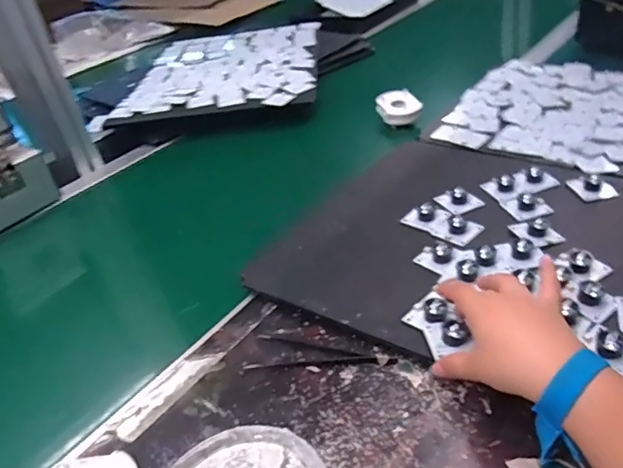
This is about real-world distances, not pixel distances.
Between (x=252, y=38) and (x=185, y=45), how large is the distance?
0.533 feet

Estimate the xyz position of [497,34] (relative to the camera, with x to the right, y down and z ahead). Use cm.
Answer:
(84.6, -90.2, 241.1)

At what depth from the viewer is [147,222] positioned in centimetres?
90.2

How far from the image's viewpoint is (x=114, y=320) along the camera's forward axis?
2.964ft

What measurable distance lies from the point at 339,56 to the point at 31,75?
1.932ft

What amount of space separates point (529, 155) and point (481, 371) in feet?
1.42

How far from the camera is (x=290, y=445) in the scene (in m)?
0.40

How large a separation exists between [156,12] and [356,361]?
4.875ft

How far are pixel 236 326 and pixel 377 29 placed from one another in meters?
1.00

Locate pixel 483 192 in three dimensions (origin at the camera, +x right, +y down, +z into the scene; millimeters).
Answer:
(213, -50, 647)

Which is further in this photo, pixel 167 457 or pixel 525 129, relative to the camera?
pixel 525 129

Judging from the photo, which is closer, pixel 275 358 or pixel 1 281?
pixel 275 358

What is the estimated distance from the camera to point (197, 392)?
0.47 metres

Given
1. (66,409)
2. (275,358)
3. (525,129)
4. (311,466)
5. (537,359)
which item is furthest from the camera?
(66,409)

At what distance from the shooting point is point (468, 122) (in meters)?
0.82

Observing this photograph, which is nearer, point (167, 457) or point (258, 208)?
point (167, 457)

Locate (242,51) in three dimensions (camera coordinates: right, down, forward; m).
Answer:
(-0.145, -0.389, 1.176)

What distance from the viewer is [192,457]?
407 millimetres

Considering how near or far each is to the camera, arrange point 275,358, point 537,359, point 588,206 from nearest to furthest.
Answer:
point 537,359
point 275,358
point 588,206

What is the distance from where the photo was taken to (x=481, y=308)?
388 mm

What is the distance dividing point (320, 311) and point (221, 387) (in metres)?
0.12

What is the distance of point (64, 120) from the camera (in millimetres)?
827

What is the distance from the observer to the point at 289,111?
895 mm
